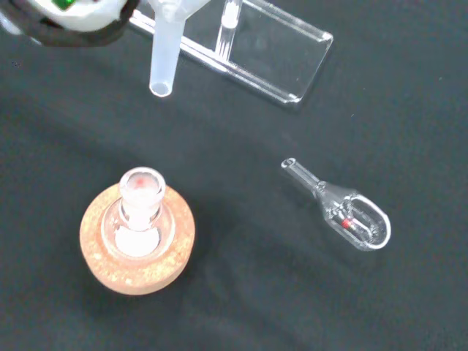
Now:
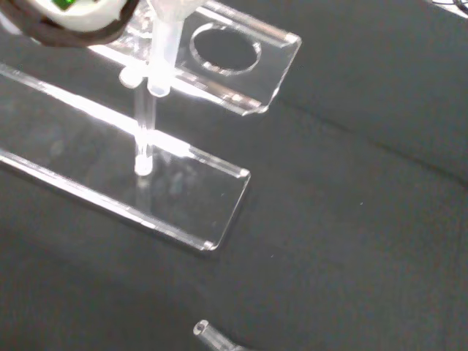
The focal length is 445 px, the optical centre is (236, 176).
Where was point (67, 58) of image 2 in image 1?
out of view
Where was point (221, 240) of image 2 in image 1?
[303, 96]
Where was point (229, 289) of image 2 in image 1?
[312, 139]
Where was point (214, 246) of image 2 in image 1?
[297, 98]
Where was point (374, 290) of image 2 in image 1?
[451, 154]
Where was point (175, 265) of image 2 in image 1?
[261, 112]
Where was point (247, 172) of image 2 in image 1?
[330, 37]
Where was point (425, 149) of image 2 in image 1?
out of view
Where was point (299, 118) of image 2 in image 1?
out of view
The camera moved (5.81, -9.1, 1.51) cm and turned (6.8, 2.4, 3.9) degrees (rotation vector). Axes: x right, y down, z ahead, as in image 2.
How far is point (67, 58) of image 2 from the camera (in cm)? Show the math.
Match in image 1: out of view, so can't triangulate
Estimated depth: about 50.9 cm
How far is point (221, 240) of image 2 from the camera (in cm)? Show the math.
Match in image 1: (303, 96)
Lens distortion: small
Corrected for the turn = (303, 96) rotated by (-6.8, -2.4, -3.9) degrees = (280, 146)
Disparity in y = 146 - 240 = -94 px
Pixels from centre = 146 - 176 = -30 px
Depth = (focal length * move down - pixels from centre * move ahead) / disparity = (445 * (-9.1) - (-30) * 1.51) / (-94) = (-4049.5 - (-45.3)) / (-94) = -4004.2 / (-94) = 42.6 cm
